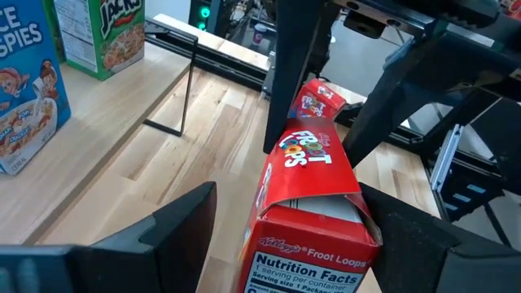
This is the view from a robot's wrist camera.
Operator: What is the Euclidean distance from the gripper fingertips to the green cereal box at pixel (x=102, y=24)?
Robot: 24.5 cm
Operator: What is the Euclidean distance from the gripper fingertips to the red box at pixel (x=312, y=247)?
Robot: 3.3 cm
Operator: What is the Euclidean distance from the gripper fingertips to the blue cereal box at pixel (x=35, y=110)?
Robot: 19.5 cm
